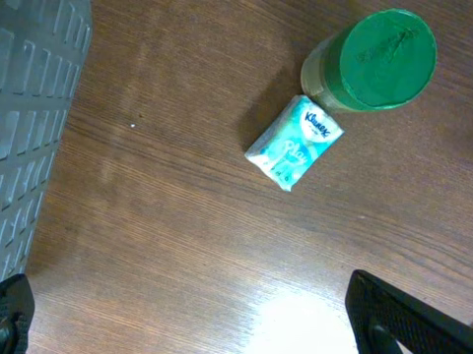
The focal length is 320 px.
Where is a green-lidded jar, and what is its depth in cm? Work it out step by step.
Location: (367, 72)
Edge pixels: (349, 28), (393, 107)
Apparent size = sqrt((393 - 349)**2 + (107 - 28)**2) = 90 px
Physical size ~ 6.2 cm
Distance from the camera = focal length * physical size / apparent size = 320 * 6.2 / 90 = 22.0 cm
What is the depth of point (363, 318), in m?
0.08
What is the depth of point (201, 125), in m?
0.31
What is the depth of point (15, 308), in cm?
8.9
